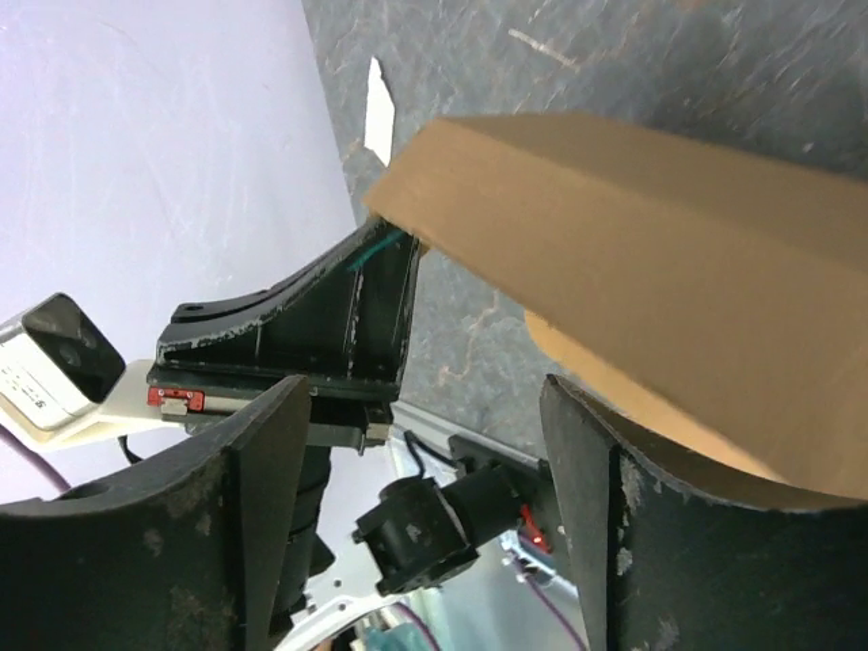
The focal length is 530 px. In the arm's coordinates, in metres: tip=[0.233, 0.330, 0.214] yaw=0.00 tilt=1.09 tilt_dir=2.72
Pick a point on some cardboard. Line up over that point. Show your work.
Cardboard: at (697, 271)
Where the gripper would land: (805, 255)
Gap right in the image ≈ 0.030 m, ignoring height (the point only appears left of the landing spot because of the viewpoint)
Gap up in the image ≈ 0.034 m, ignoring height (the point only appears below the landing spot because of the viewpoint)
Image right, in the arm's axes = (cos(yaw), sin(yaw)) = (cos(0.00), sin(0.00)) = (1.000, 0.000)
Image up, in the arm's axes = (-sin(yaw), cos(yaw)) = (0.000, 1.000)
Move = gap right × image right + gap up × image up = 0.030 × (1.000, 0.000) + 0.034 × (0.000, 1.000) = (0.030, 0.034) m
New position = tip + move = (0.233, 0.330) + (0.030, 0.034) = (0.263, 0.364) m
Distance to move = √(0.030² + 0.034²) = 0.045 m
Lined up before moving (within 0.02 m)? 0.045 ≥ 0.02, so no
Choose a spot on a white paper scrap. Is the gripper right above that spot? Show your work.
White paper scrap: at (381, 107)
Where the gripper would land: (805, 255)
Gap right in the image ≈ -0.406 m
Gap up in the image ≈ 0.022 m
Image right, in the arm's axes = (cos(yaw), sin(yaw)) = (cos(0.00), sin(0.00)) = (1.000, 0.000)
Image up, in the arm's axes = (-sin(yaw), cos(yaw)) = (0.000, 1.000)
Move = gap right × image right + gap up × image up = -0.406 × (1.000, 0.000) + 0.022 × (0.000, 1.000) = (-0.406, 0.022) m
New position = tip + move = (0.233, 0.330) + (-0.406, 0.022) = (-0.173, 0.352) m
Distance to move = √((-0.406)² + 0.022²) = 0.407 m
Lined up (within 0.02 m)? 0.407 ≥ 0.02, so no
